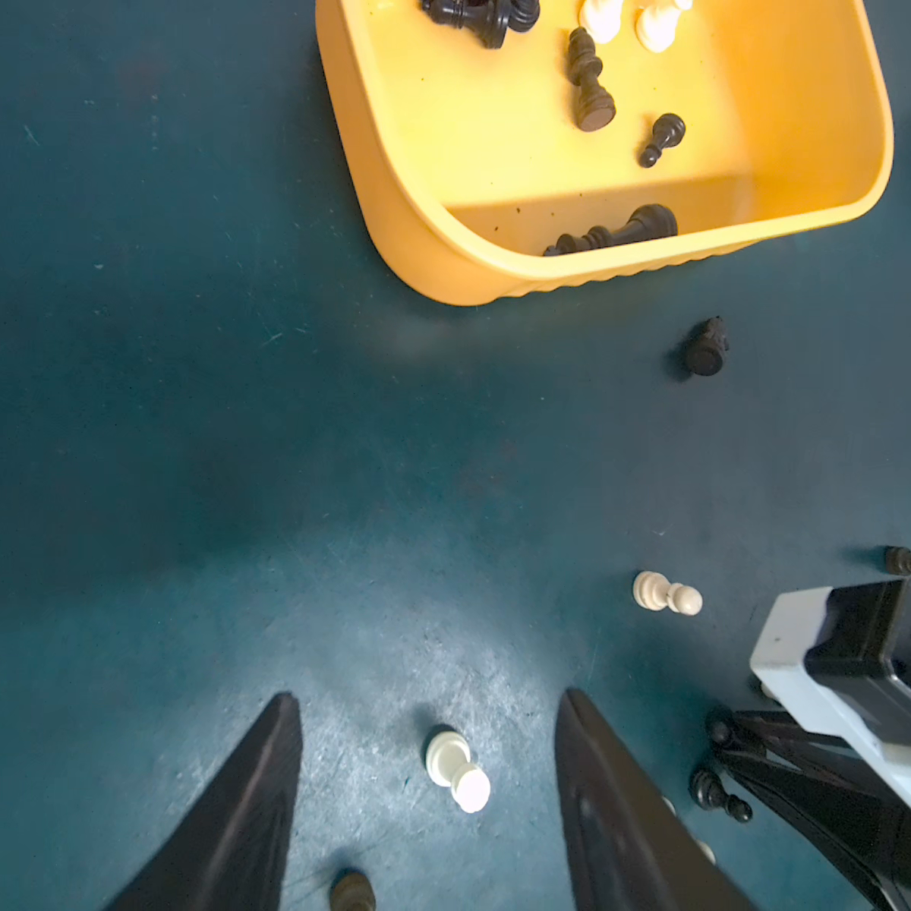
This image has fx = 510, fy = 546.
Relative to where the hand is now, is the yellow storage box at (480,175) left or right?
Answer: Right.
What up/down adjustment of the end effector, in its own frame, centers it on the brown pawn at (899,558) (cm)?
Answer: Down: 9.3 centimeters.
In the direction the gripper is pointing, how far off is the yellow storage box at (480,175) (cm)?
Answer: 18.5 centimeters.
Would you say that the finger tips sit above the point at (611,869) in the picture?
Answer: Yes.
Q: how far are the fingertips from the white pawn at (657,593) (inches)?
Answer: 6.4 inches.
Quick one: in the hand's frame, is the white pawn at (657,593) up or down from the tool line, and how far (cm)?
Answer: Down: 6.7 centimeters.
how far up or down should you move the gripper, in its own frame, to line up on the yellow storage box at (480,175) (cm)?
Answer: Up: 8.5 centimeters.
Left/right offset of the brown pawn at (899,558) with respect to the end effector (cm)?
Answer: Right: 26.4 centimeters.
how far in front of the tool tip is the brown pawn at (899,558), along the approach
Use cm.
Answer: 16.4 centimeters.
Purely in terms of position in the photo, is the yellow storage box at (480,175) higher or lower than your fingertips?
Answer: Higher.
